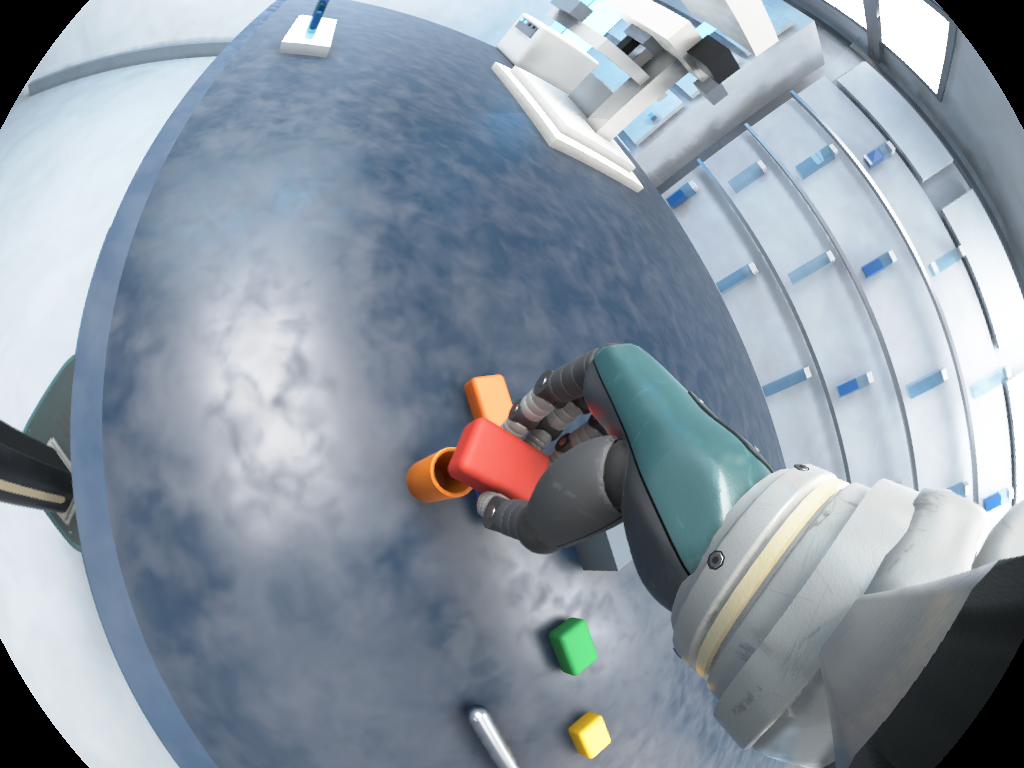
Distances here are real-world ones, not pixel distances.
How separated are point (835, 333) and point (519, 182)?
6.882 ft

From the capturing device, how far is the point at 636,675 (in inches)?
11.10

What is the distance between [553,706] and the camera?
0.221 m

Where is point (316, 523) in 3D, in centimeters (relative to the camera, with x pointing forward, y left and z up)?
(19.5, 13.3, -9.5)

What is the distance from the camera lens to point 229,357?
0.635ft

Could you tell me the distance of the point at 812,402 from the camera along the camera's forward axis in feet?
5.084

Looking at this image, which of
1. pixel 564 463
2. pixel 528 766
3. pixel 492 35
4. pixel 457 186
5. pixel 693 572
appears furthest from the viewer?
pixel 492 35

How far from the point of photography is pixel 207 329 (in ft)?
0.614

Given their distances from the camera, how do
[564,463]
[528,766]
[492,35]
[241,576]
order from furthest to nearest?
[492,35] > [528,766] > [241,576] > [564,463]

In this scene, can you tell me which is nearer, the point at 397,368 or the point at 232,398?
the point at 232,398

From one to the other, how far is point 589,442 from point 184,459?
9.83 inches

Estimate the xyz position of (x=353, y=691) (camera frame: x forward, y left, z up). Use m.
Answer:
(0.153, 0.110, -0.214)

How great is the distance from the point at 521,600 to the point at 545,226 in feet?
1.619

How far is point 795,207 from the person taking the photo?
142.8cm

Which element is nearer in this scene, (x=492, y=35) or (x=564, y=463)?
(x=564, y=463)

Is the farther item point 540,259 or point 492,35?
point 492,35

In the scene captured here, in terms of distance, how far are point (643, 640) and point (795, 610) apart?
401 millimetres

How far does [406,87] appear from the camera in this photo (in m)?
0.461

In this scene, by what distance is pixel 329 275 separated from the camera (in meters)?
0.265

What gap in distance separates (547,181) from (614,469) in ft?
2.070

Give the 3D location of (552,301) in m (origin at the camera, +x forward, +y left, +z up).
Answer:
(0.427, -0.051, 0.105)

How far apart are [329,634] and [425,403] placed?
19.6cm

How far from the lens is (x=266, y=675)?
126mm
